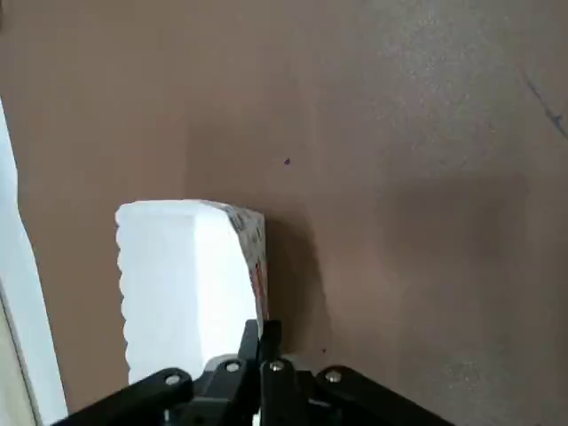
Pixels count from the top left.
lens-to-point (504, 346) distance - 14.1 cm.
depth at point (115, 406) - 9.1 cm.
depth to point (288, 285) - 19.2 cm.
point (288, 285)–point (111, 405) distance - 11.2 cm.
point (171, 253) z-depth - 18.5 cm.
measured depth of point (418, 49) - 14.1 cm.
